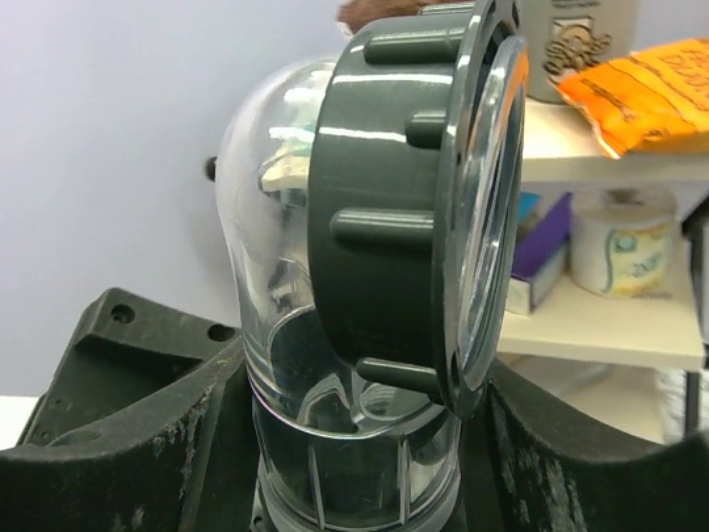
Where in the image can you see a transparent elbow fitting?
[286,220]

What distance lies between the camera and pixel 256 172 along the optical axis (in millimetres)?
92

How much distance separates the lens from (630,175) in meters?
0.374

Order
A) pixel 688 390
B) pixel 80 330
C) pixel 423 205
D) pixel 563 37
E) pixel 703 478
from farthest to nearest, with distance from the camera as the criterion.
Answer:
pixel 688 390
pixel 563 37
pixel 80 330
pixel 423 205
pixel 703 478

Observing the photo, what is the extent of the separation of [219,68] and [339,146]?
604 millimetres

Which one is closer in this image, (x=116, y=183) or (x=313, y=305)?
(x=313, y=305)

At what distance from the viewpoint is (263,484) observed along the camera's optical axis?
121 mm

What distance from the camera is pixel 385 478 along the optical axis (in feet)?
0.351

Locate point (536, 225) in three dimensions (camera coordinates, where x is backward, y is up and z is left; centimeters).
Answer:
(-58.6, 4.7, -21.0)

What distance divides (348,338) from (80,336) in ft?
0.409

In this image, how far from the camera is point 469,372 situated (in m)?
0.092

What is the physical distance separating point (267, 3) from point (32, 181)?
0.346m

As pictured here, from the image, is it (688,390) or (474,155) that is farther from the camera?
(688,390)

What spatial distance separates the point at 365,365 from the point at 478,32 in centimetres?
5.6

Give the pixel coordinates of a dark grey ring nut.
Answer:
(398, 193)

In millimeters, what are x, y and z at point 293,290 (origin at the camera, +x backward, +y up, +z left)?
(-95, -5, 11)

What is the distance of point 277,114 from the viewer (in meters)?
0.092

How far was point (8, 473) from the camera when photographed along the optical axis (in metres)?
0.046

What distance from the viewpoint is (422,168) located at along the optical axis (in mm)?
75
